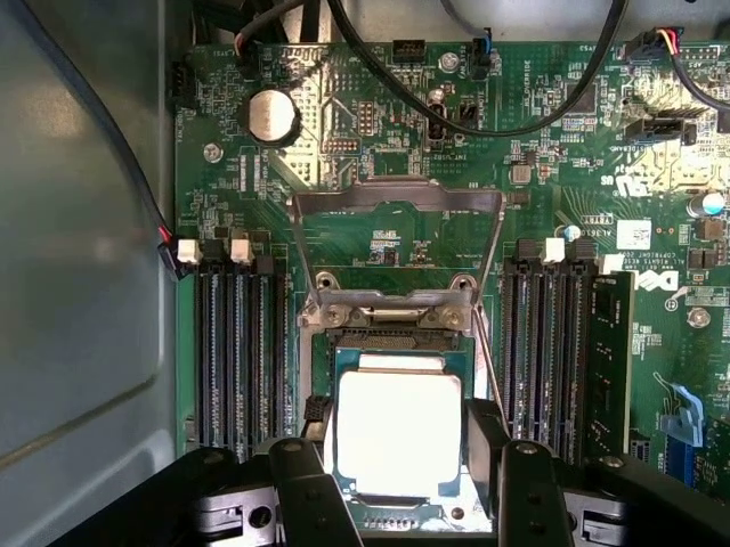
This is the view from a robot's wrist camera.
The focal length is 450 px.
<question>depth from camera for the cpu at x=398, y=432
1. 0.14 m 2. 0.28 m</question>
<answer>1</answer>
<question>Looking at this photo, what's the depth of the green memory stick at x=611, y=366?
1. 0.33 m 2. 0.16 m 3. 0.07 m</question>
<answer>2</answer>
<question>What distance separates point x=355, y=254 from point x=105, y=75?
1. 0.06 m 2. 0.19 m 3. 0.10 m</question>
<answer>3</answer>
